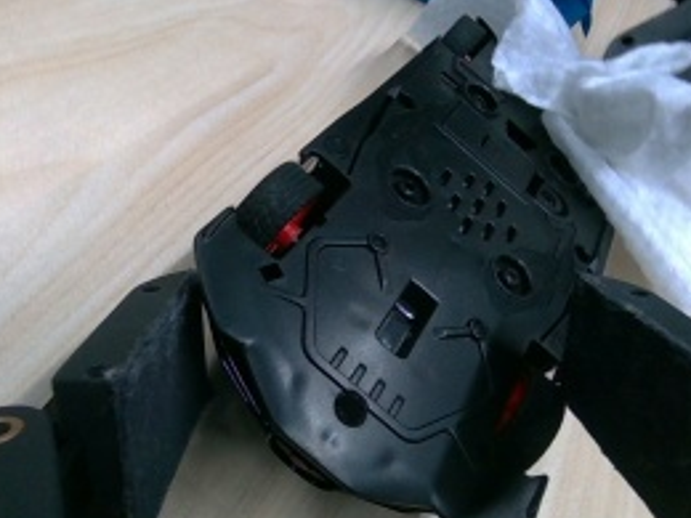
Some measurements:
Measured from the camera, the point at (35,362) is 4.0 in away.
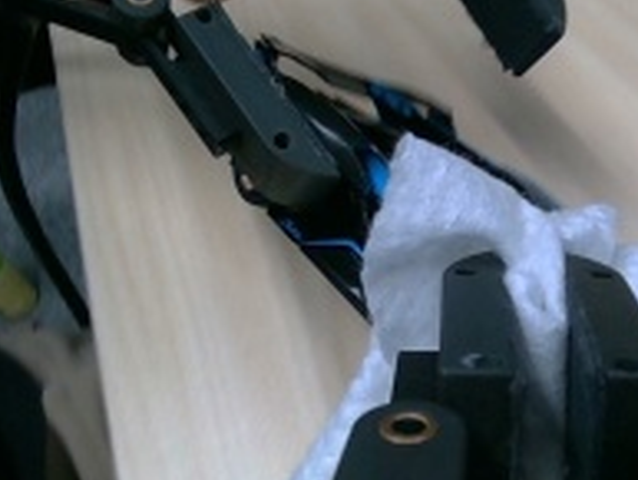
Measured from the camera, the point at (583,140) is 8.7 in away.
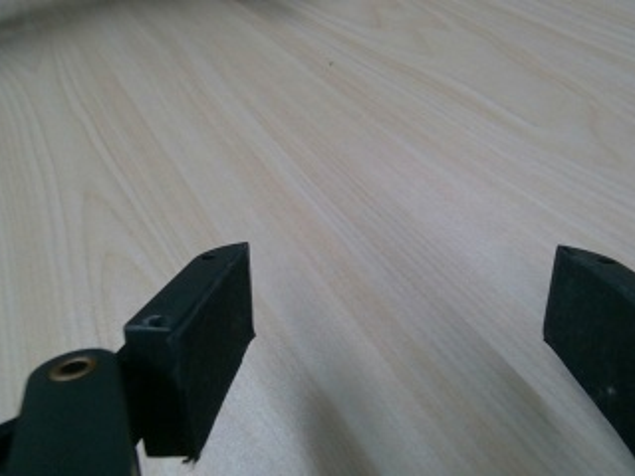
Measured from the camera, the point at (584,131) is 6.1 in away.
